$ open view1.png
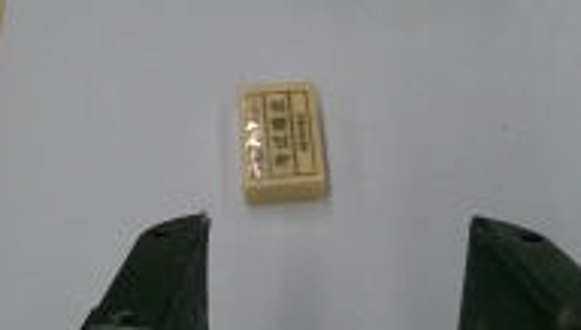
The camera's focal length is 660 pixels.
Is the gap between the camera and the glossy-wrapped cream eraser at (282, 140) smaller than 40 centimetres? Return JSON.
{"value": true}
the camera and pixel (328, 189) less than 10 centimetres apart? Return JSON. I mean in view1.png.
{"value": false}
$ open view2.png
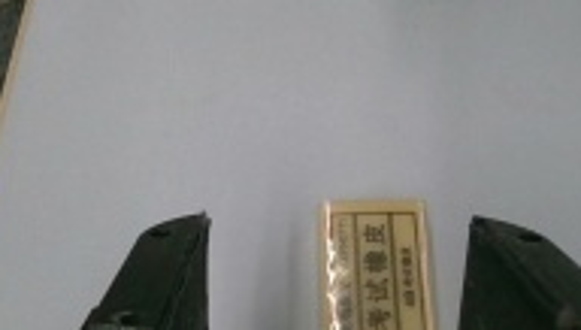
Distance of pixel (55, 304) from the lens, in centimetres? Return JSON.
{"value_cm": 14.3}
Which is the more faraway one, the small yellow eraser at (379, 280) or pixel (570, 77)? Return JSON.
{"value": "pixel (570, 77)"}
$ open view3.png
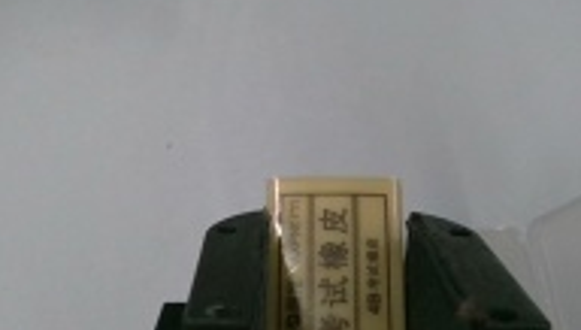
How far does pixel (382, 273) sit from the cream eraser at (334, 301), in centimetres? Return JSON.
{"value_cm": 0.8}
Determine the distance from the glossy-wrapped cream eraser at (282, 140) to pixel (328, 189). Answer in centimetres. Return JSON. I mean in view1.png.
{"value_cm": 2.0}
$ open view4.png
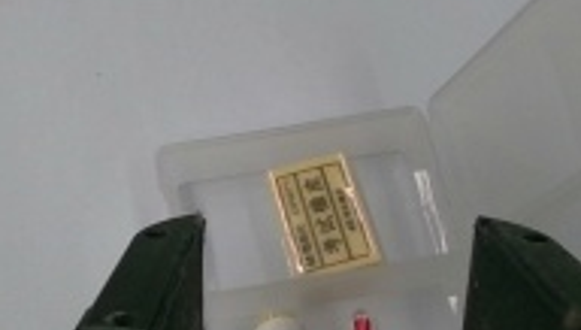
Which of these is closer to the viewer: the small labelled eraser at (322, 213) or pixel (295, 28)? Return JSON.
{"value": "small labelled eraser at (322, 213)"}
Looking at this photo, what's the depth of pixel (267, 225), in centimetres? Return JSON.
{"value_cm": 18.2}
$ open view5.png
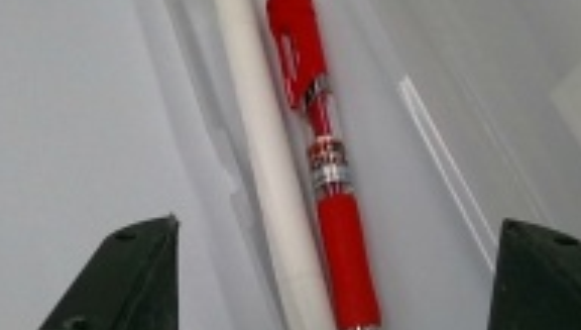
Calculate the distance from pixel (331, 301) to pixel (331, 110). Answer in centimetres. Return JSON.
{"value_cm": 5.9}
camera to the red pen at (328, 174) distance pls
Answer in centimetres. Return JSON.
{"value_cm": 19.2}
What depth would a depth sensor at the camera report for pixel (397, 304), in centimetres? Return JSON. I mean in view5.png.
{"value_cm": 18.2}
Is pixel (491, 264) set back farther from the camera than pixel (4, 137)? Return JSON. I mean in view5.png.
{"value": false}
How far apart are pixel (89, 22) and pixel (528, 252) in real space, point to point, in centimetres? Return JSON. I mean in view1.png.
{"value_cm": 17.3}
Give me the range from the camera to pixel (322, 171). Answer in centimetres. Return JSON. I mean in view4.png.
{"value_cm": 17.3}
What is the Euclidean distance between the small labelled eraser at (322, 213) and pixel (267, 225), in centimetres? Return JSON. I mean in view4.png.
{"value_cm": 2.1}
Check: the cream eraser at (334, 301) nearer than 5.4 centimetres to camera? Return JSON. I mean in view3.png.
{"value": false}
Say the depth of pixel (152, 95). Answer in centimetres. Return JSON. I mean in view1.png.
{"value_cm": 20.7}
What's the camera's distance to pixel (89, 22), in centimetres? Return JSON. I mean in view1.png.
{"value_cm": 21.9}
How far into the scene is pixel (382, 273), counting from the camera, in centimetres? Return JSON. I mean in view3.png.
{"value_cm": 9.6}
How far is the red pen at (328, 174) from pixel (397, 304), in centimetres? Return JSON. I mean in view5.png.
{"value_cm": 4.2}
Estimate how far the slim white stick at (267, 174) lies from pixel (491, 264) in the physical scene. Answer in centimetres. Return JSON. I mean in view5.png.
{"value_cm": 7.0}
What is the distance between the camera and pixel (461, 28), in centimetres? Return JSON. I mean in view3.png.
{"value_cm": 22.3}
